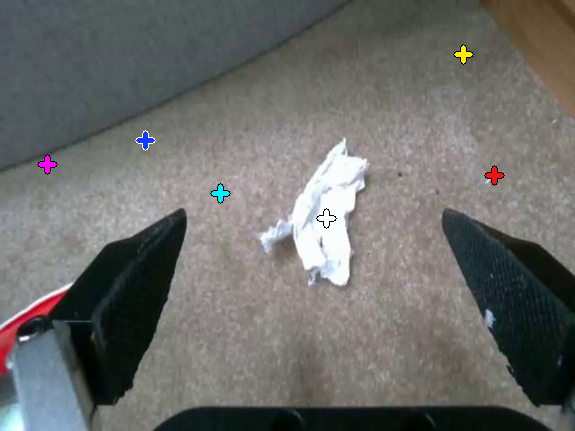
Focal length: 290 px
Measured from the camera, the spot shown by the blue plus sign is 327 mm away.
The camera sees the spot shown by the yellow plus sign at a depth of 319 mm.
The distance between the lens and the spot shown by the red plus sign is 268 mm.
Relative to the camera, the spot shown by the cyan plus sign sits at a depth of 294 mm.
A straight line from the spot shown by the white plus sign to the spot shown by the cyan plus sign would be 110 mm long.
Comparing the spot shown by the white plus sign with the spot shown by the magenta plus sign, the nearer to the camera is the spot shown by the white plus sign.
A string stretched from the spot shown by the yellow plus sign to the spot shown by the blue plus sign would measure 362 mm.
